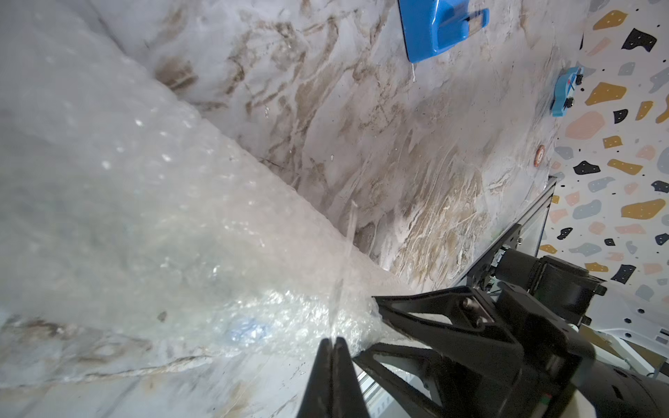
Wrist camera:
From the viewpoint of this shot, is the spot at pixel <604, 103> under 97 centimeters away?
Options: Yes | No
Yes
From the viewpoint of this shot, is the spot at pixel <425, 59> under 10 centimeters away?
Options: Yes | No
No
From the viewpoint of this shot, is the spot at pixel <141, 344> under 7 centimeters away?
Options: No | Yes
No
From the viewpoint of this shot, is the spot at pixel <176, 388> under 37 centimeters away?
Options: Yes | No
Yes
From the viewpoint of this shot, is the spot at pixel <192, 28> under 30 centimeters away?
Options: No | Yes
Yes
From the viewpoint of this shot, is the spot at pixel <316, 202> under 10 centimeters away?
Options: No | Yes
No
